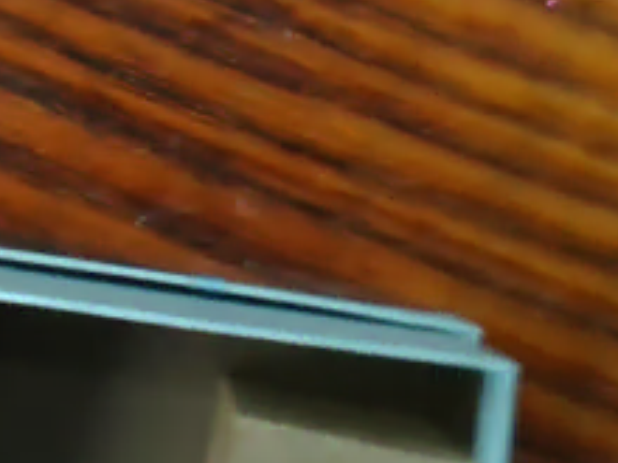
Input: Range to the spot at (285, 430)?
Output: ~29.9 centimeters
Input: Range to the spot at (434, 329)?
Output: ~34.0 centimeters
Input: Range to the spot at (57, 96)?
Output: ~35.7 centimeters
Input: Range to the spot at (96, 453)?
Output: ~35.6 centimeters
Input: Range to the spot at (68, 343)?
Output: ~35.3 centimeters
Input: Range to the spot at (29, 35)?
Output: ~35.6 centimeters
